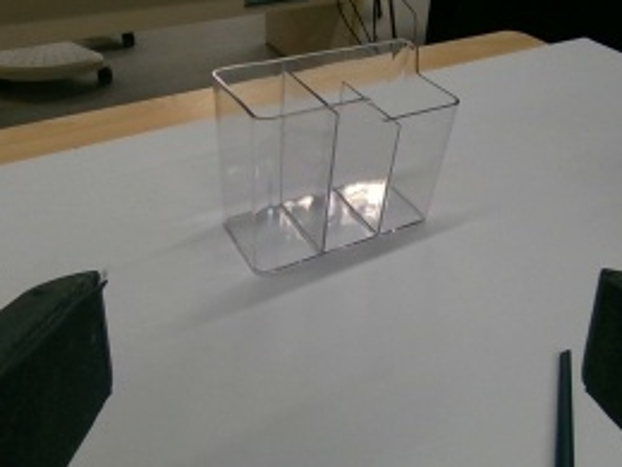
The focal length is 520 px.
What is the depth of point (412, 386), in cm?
25.4
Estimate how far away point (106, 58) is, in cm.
197.6
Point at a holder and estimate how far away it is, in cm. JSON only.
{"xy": [336, 154], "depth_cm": 26.5}
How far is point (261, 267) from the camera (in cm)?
30.2
